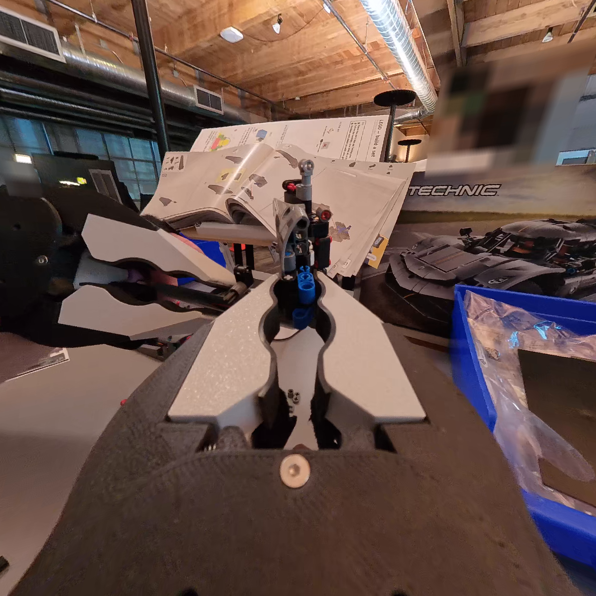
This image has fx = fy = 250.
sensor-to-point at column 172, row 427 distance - 6 centimetres
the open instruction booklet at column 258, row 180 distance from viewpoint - 39 centimetres
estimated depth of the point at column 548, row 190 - 32 centimetres
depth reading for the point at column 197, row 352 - 8 centimetres
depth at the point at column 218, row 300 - 14 centimetres
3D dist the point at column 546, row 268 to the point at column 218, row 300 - 44 centimetres
